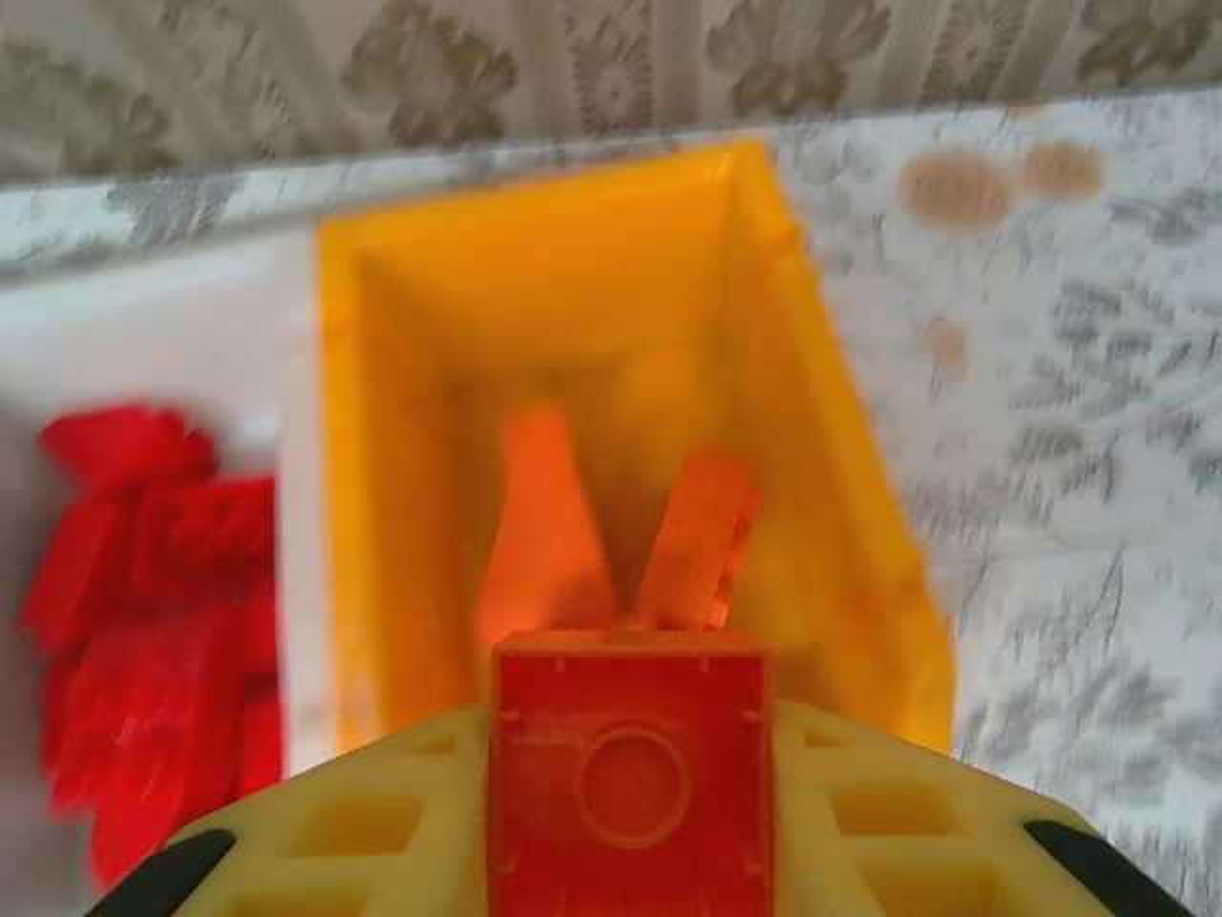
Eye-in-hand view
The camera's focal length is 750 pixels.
Am I right that the small red plastic brick seen at (121, 447) is wider than 38 millimetres?
A: Yes
B: No
Answer: B
Measure the straight-line distance from the orange-yellow bin seen at (642, 295) to the small red plastic brick seen at (121, 447).
A: 241 millimetres
B: 113 millimetres
C: 165 millimetres
D: 352 millimetres
Answer: C
Find the depth of the small red plastic brick seen at (121, 447).
A: 224 millimetres
B: 122 millimetres
Answer: A
